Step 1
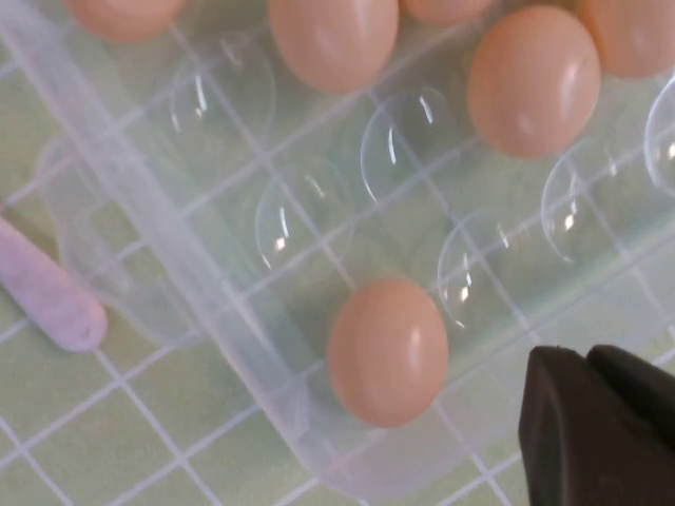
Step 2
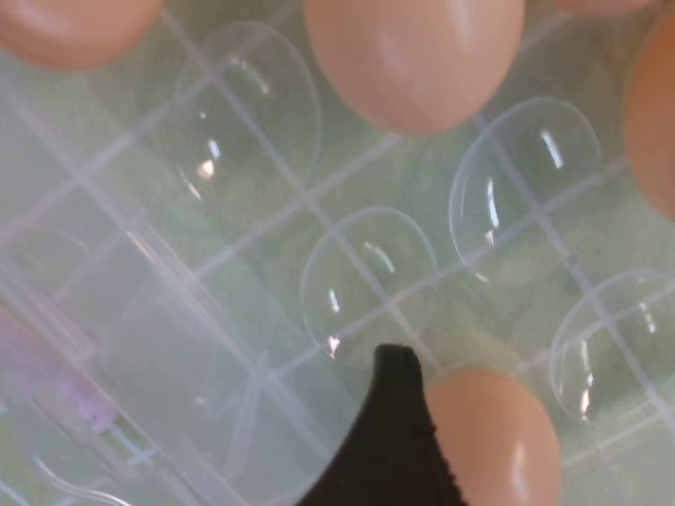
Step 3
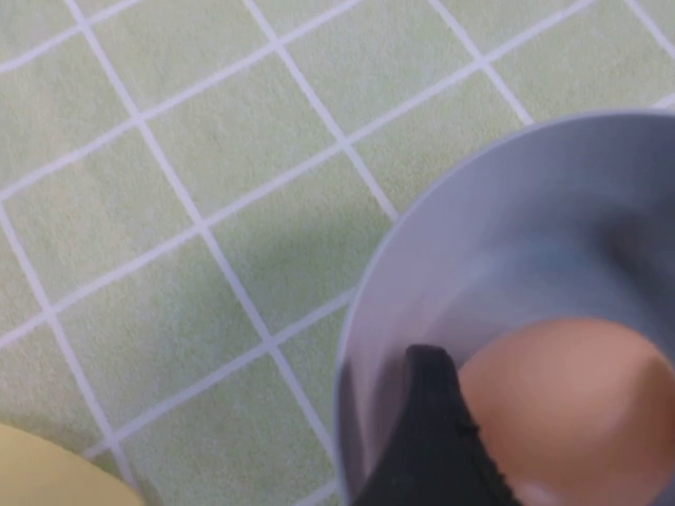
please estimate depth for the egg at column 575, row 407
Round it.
12 cm.

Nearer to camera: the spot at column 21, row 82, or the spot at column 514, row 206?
The spot at column 514, row 206.

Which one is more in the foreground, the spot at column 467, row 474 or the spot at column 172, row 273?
The spot at column 467, row 474.

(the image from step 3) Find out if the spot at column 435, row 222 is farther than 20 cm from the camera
No.

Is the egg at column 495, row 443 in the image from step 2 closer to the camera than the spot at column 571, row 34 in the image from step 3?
Yes.

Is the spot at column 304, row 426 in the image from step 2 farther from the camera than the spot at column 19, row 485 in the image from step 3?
Yes.

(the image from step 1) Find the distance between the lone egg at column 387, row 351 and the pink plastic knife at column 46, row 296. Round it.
13 cm.

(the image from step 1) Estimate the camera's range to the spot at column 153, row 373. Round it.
26 cm.

